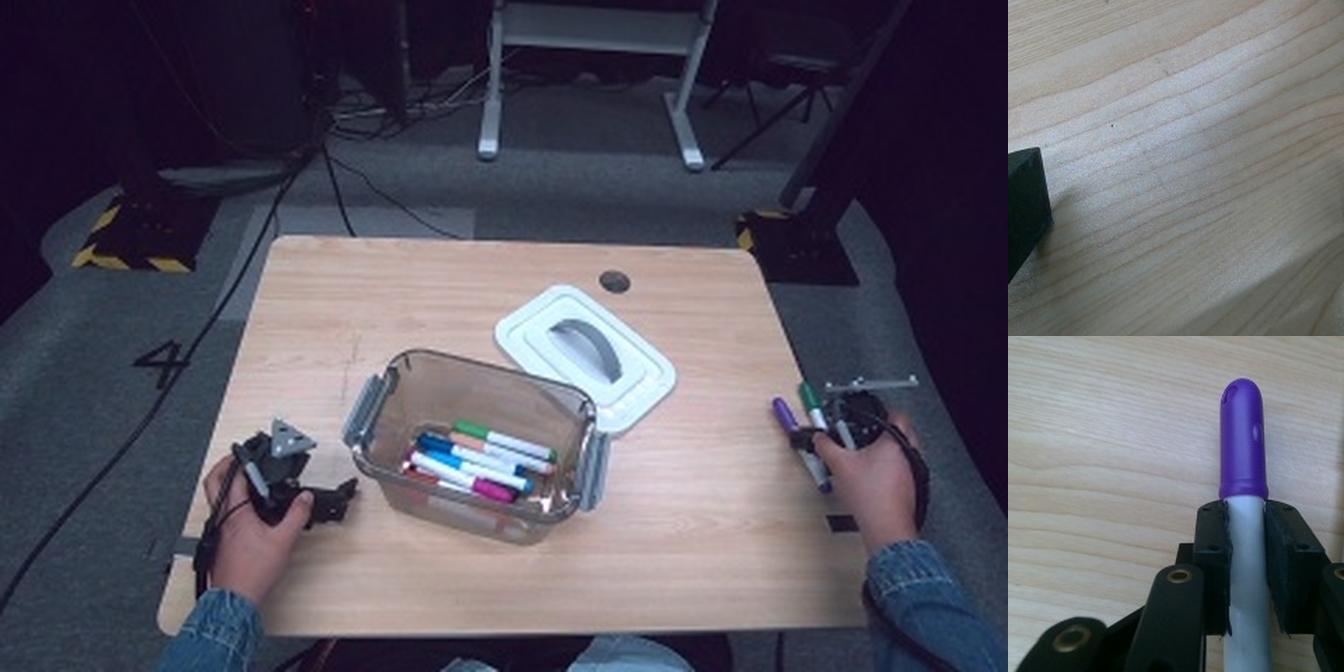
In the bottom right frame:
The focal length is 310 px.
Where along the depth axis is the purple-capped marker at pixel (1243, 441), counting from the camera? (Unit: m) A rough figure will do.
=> 0.09 metres
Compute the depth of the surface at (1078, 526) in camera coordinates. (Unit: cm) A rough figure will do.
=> 13 centimetres
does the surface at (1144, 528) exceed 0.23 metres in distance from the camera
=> no
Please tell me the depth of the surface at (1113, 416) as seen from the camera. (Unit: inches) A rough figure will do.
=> 6 inches
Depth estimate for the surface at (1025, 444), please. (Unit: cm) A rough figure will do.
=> 15 centimetres
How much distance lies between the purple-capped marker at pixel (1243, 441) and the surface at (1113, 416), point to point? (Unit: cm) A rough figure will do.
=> 7 centimetres
